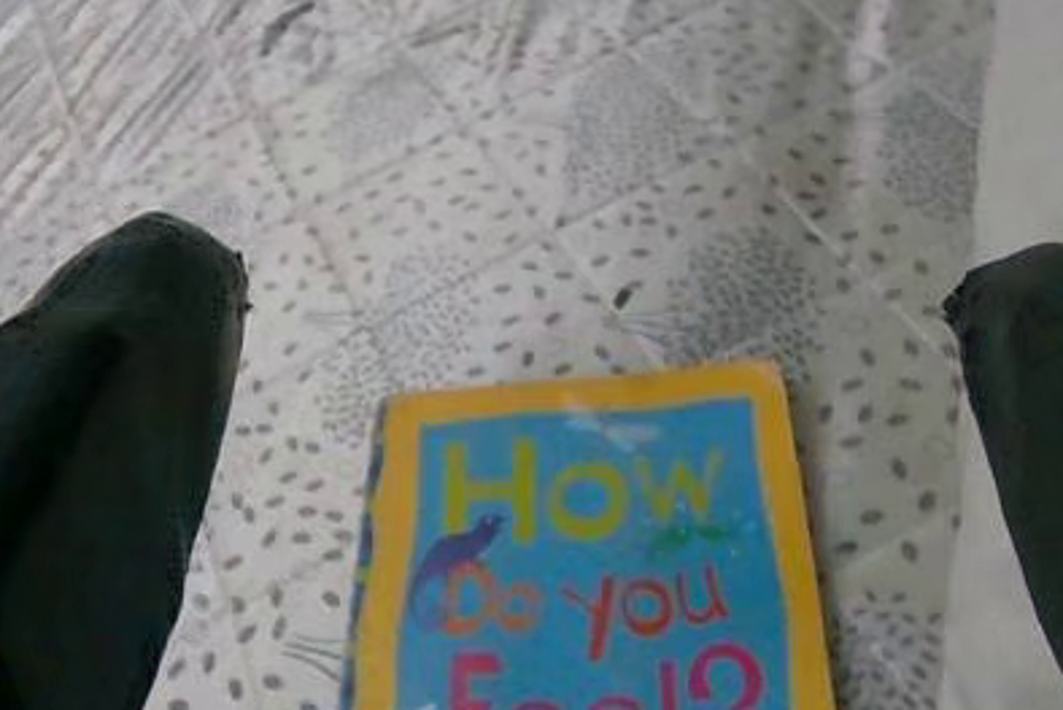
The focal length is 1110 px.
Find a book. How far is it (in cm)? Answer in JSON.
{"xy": [586, 705], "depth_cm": 37.4}
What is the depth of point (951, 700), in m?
0.289
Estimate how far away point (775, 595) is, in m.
0.384
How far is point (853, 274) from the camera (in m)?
0.475
